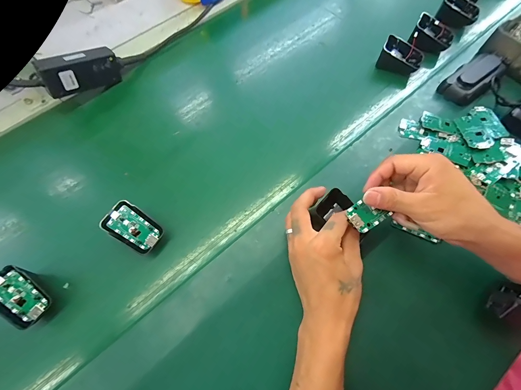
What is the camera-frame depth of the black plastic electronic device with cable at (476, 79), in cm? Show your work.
Opposite edges: (446, 100), (500, 57)
Physical span across the line of sight ≈ 10.8 cm
Span in pixels = √((500 − 446)² + (100 − 57)²) = 69 px
Focal length ≈ 260 px
Distance = focal length × physical span ÷ span in pixels = 260 × 10.8 ÷ 69 = 40.7 cm
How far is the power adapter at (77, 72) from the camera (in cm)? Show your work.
Opposite edges: (41, 81), (120, 65)
Physical span across the line of sight ≈ 13.3 cm
Span in pixels = √((120 − 41)² + (81 − 65)²) = 81 px
Distance = focal length × physical span ÷ span in pixels = 260 × 13.3 ÷ 81 = 42.7 cm
